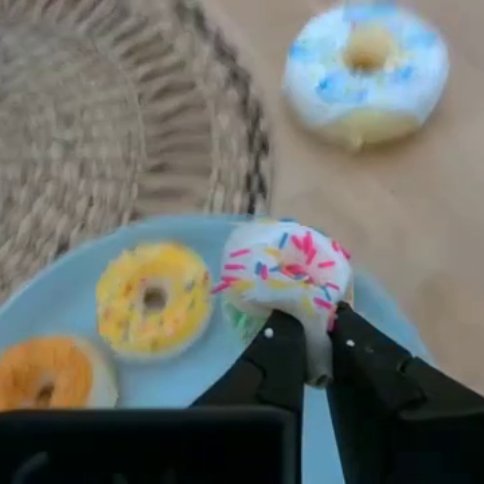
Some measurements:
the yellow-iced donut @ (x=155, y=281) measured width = 1.9 inches
